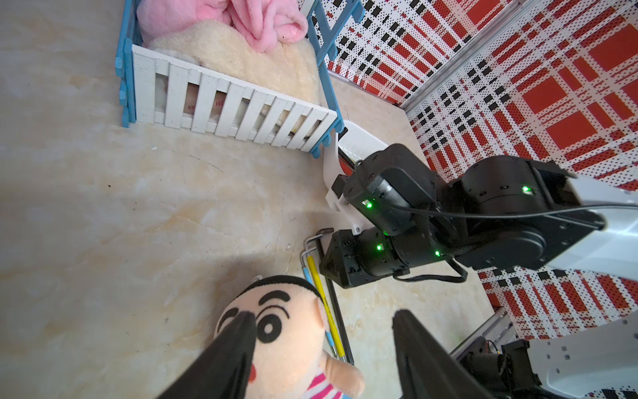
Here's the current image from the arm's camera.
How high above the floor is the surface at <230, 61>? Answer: 111 millimeters
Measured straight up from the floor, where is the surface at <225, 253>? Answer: 0 millimeters
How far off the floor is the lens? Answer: 307 millimeters
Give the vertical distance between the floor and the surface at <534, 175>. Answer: 284 millimeters
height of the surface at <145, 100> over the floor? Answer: 38 millimeters
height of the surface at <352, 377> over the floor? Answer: 101 millimeters
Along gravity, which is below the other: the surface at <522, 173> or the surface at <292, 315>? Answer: the surface at <292, 315>
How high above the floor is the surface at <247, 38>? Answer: 114 millimeters
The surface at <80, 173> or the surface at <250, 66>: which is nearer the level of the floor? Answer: the surface at <80, 173>
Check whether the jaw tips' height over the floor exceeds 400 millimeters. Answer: no
